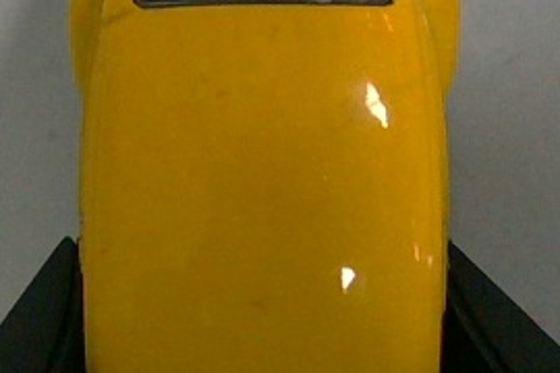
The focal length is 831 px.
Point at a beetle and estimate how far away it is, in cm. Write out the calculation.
Pixel: (260, 168)
Opposite edges: (80, 188), (447, 187)
Span in the image = √((447 − 80)² + (188 − 187)²) = 367 px
True span ≈ 3.5 cm
Distance from the camera = focal length × true span ÷ span in the image = 831 × 3.5 ÷ 367 = 7.9 cm
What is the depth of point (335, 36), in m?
0.08
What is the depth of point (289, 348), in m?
0.07
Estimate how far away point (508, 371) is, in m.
0.07
